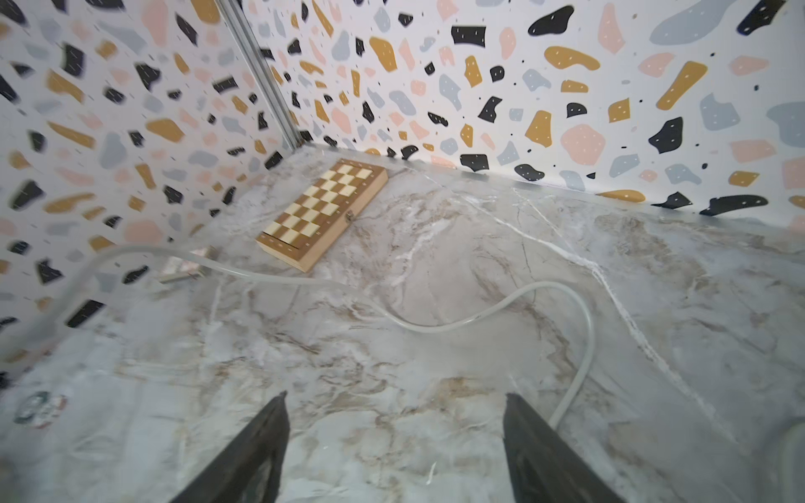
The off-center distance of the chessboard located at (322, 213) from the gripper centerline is 13 cm left.
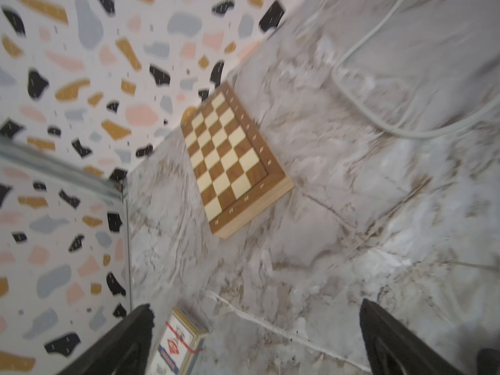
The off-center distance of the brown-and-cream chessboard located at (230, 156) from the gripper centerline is 4 cm left.
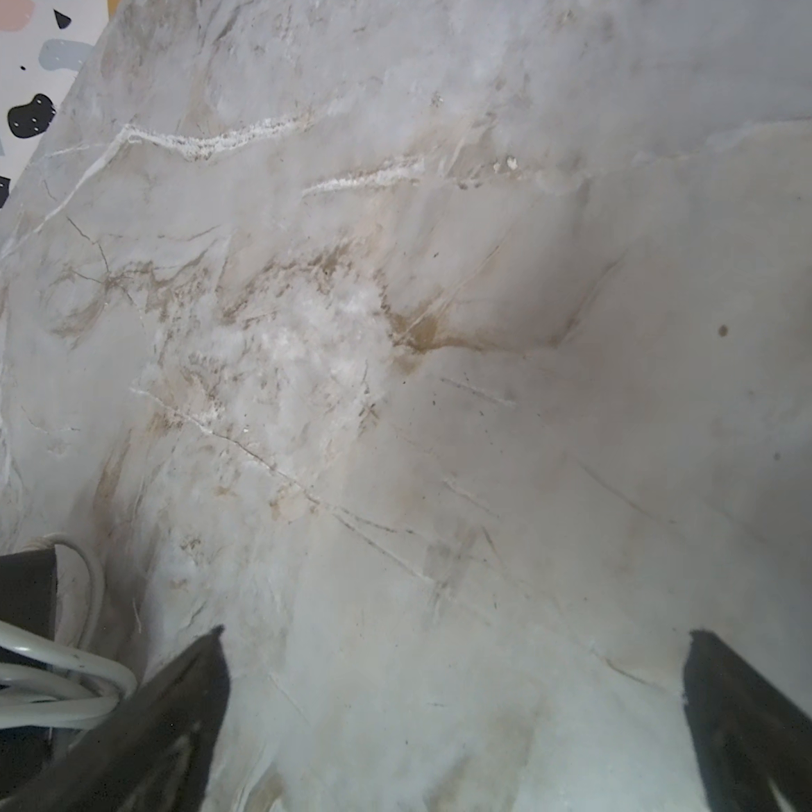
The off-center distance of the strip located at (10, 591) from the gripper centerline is 21 cm left.
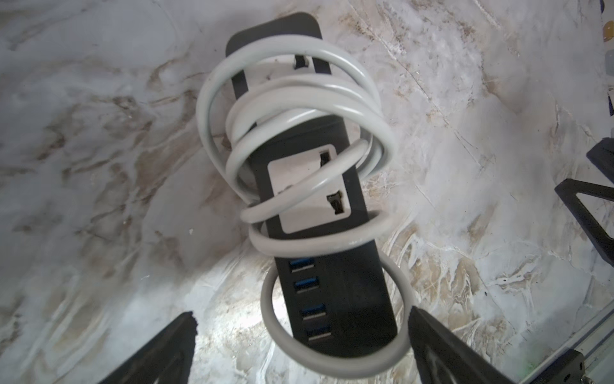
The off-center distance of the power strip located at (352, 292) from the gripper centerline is 2 cm right.
